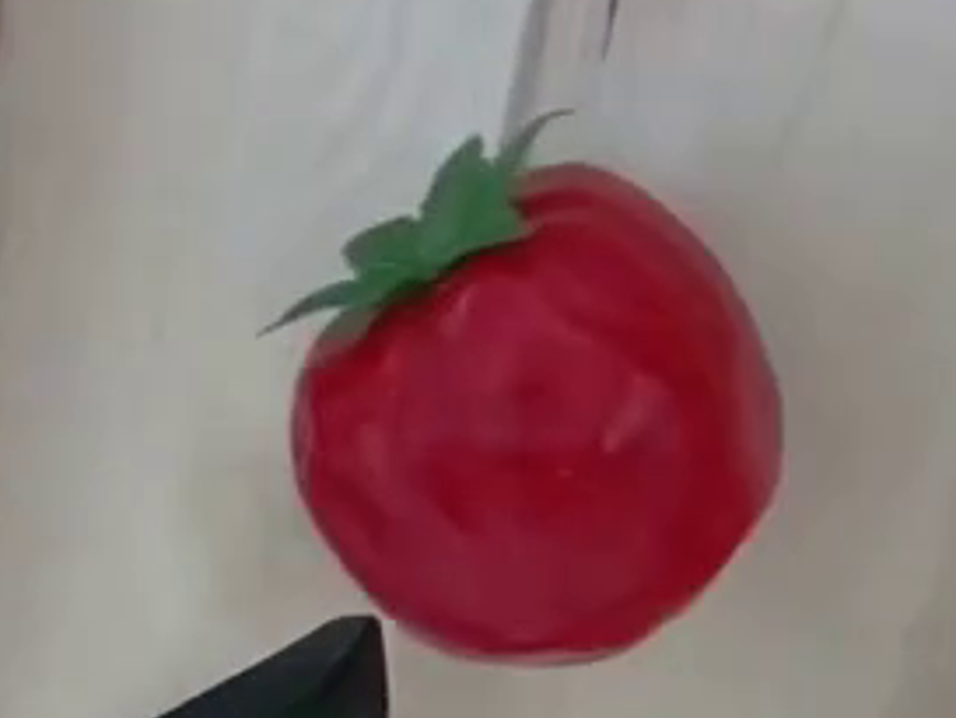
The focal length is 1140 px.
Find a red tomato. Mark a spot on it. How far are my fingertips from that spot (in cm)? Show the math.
Where the fingertips would meet: at (708, 676), depth ≈ 11.0 cm
Red tomato: at (530, 415), depth ≈ 13.2 cm
Forward = object depth - fingertip depth = 13.2 - 11.0 = 2.2 cm
Right of the fingertips ≈ -1.9 cm
Down from the fingertips ≈ -2.6 cm
Total distance = sqrt(forward^2 + right^2 + down^2) = sqrt(2.2^2 + (-1.9)^2 + (-2.6)^2) = 3.9 cm
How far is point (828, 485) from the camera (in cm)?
19.4
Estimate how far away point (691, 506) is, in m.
0.142
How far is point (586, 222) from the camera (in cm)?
14.0
